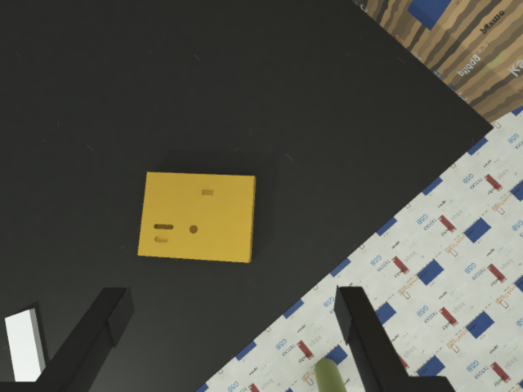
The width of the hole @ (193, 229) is 0.012 metres.
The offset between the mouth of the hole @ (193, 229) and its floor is 0.008 metres.
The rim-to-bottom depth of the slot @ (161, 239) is 0.003 metres.
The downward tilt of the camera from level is 80°.
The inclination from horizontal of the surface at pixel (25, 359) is 11°.
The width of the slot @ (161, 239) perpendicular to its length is 0.010 metres.
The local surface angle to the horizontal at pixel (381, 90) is 0°.
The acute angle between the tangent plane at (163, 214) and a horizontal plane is 0°.
